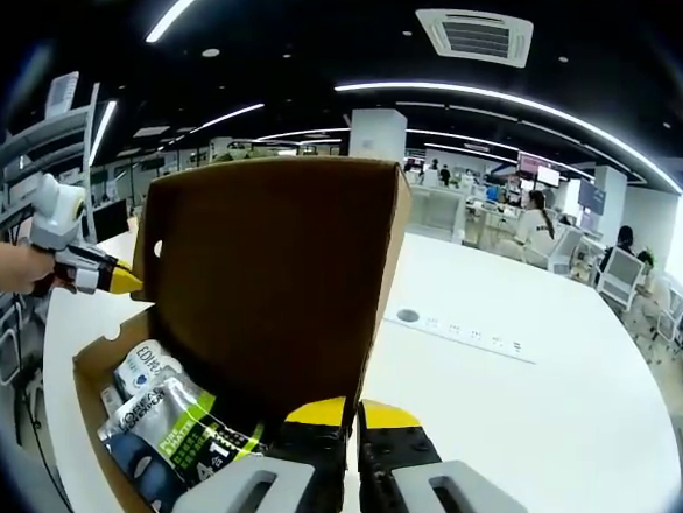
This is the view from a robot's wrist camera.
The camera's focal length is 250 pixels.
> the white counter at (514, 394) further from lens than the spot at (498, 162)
No.
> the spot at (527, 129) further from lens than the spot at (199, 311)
Yes.
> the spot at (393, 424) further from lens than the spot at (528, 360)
No.
